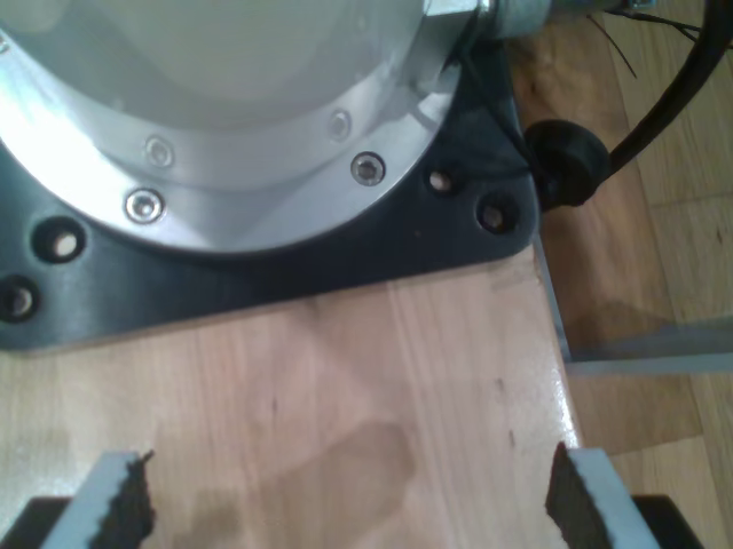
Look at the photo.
Q: checking depth order, the spot at pixel (x=214, y=332) or the spot at pixel (x=387, y=138) nearer the camera?
A: The closer one is the spot at pixel (x=387, y=138).
Q: Estimate depth: the spot at pixel (x=397, y=365). (in millimeters)
A: Maybe 186 millimeters.
Q: Please estimate how far the spot at pixel (x=537, y=293) lies from the spot at pixel (x=234, y=293). (in millimeters)
A: It's about 84 millimeters.
Q: How much more distant than the spot at pixel (x=537, y=293) is the spot at pixel (x=675, y=466)? (in millimeters)
A: I'd say 782 millimeters.
Q: i need the depth for the spot at pixel (x=616, y=40)
(in millimeters)
A: Around 1110 millimeters.
Q: Depth reading at the spot at pixel (x=234, y=293)? (in millimeters)
A: The camera is 162 millimeters from the spot at pixel (x=234, y=293).
